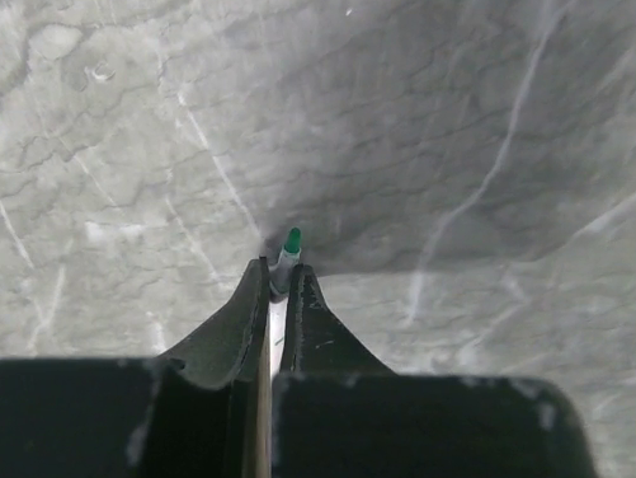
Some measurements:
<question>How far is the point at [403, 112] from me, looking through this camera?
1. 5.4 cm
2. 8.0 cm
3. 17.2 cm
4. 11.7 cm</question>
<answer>4. 11.7 cm</answer>
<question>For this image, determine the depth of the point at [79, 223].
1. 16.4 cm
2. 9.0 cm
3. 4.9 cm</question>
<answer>1. 16.4 cm</answer>
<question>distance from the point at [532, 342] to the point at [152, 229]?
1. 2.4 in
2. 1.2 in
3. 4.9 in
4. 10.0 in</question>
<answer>3. 4.9 in</answer>
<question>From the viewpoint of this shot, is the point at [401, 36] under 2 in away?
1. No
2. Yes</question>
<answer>1. No</answer>
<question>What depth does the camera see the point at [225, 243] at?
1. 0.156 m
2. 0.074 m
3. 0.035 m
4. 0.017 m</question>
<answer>1. 0.156 m</answer>
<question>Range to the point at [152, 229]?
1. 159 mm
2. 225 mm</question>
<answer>1. 159 mm</answer>
